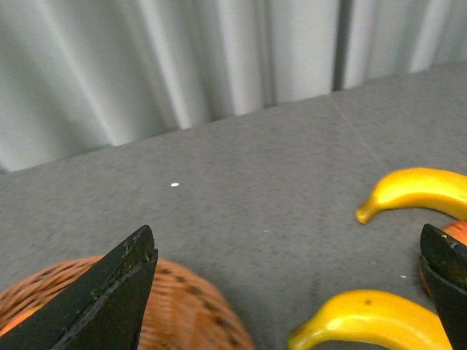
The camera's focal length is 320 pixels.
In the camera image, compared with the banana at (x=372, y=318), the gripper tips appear higher.
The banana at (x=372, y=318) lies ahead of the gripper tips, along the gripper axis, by 6.8 centimetres.
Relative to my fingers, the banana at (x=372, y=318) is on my right.
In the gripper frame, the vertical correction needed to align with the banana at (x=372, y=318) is 14.9 centimetres down.
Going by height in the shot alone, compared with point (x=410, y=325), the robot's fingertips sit higher.
